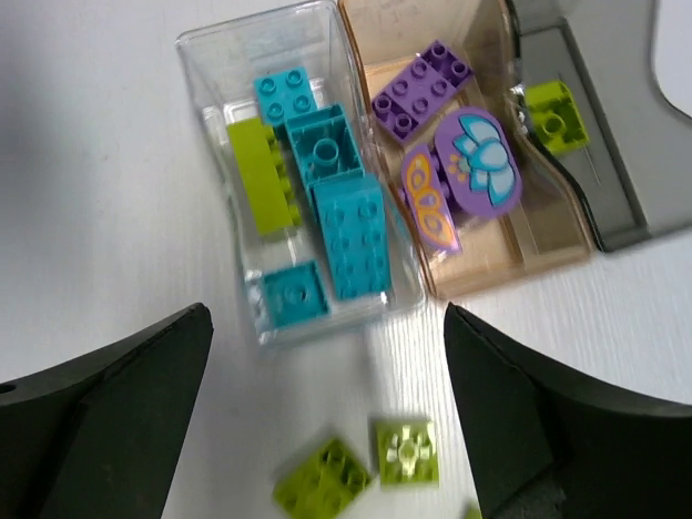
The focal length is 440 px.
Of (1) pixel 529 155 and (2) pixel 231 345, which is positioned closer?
(1) pixel 529 155

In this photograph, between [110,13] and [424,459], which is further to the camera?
[110,13]

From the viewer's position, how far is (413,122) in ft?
0.835

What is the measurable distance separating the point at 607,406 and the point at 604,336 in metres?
0.226

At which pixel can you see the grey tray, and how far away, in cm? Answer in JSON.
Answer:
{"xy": [612, 182], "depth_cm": 27.2}

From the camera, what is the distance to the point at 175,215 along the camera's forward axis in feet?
0.865

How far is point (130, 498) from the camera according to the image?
0.095 metres

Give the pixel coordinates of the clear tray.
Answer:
(211, 105)

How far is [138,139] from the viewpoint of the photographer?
270 mm

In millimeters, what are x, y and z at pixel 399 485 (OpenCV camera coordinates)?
(29, 120, 227)

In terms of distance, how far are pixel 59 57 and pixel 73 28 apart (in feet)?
0.070

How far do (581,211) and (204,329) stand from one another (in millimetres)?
175

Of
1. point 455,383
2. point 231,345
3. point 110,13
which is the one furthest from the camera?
point 110,13

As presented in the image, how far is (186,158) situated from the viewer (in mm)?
269

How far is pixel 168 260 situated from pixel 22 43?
17.1 cm

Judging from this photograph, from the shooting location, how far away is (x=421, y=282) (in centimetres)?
19.8

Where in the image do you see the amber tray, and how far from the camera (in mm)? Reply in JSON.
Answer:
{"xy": [566, 255], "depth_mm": 209}

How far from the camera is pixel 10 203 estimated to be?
26.2 cm

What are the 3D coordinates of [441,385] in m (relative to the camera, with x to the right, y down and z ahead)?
(0.056, 0.074, 0.254)

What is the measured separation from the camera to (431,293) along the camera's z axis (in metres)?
0.195
